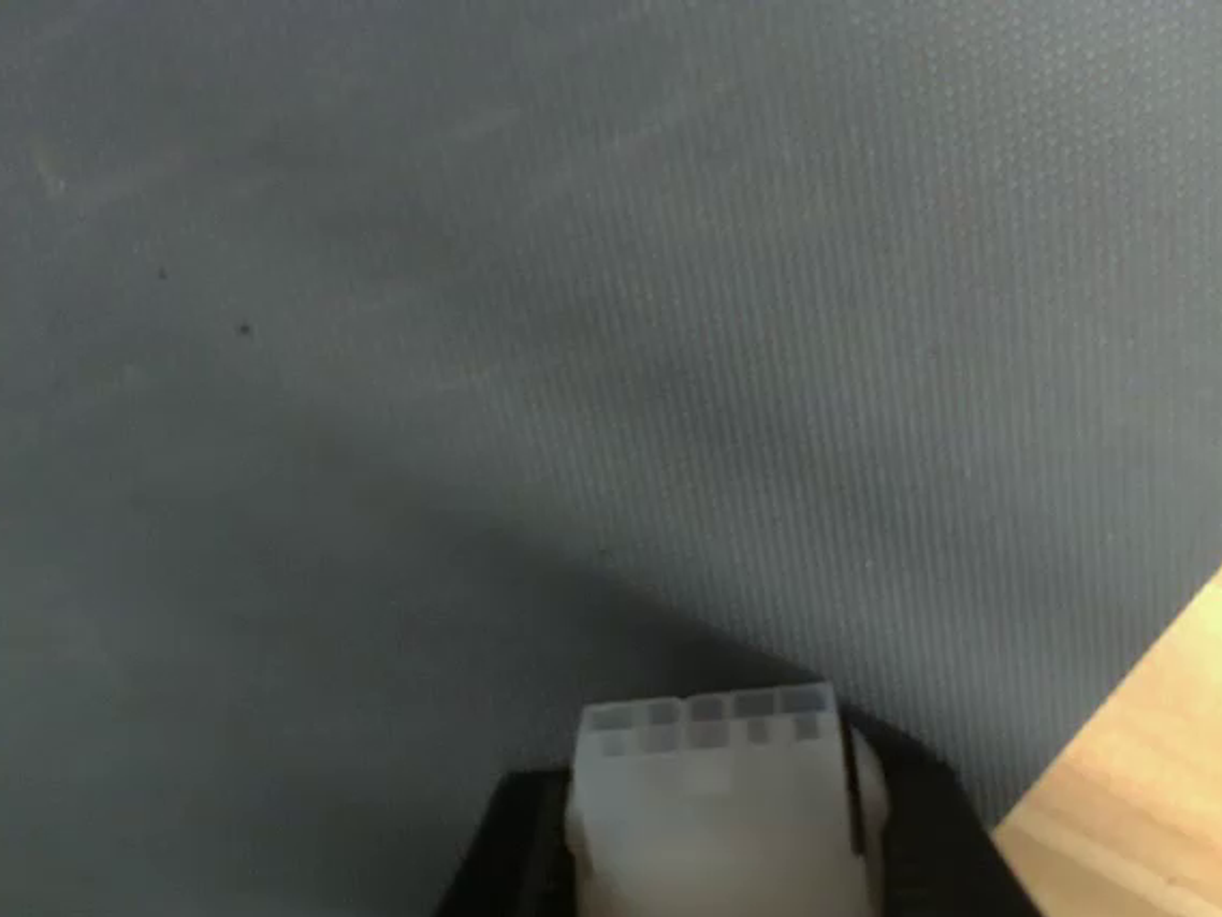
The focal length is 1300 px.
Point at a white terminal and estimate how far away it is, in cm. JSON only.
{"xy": [720, 870], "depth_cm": 10.9}
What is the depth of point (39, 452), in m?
0.112
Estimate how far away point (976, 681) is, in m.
0.118
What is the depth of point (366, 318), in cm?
10.6
